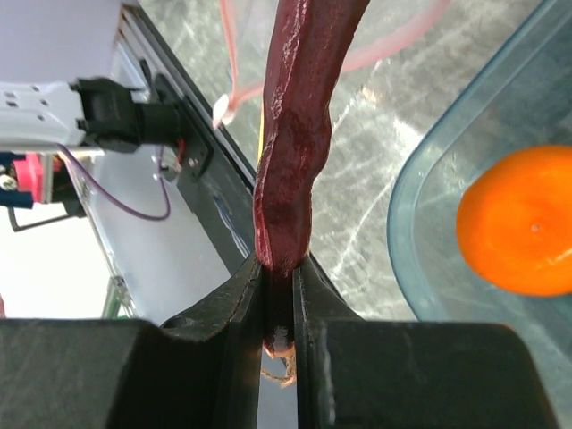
[request] How far does pixel [304, 216] lie from the point of view of this shot, in millimeters?
[reply] 118 millimetres
[request] How far does pixel [147, 208] lie from the point of view of this shot, in millimeters?
[reply] 676 millimetres
[request] How far does pixel [464, 302] lie from the point of view of this shot, in millimeters?
[reply] 271 millimetres
[request] How far does pixel [116, 177] lie from the point of view of this shot, in millimeters?
[reply] 783 millimetres
[request] How far does pixel [546, 292] lie from the point of view of this shot, in millimeters?
[reply] 185 millimetres
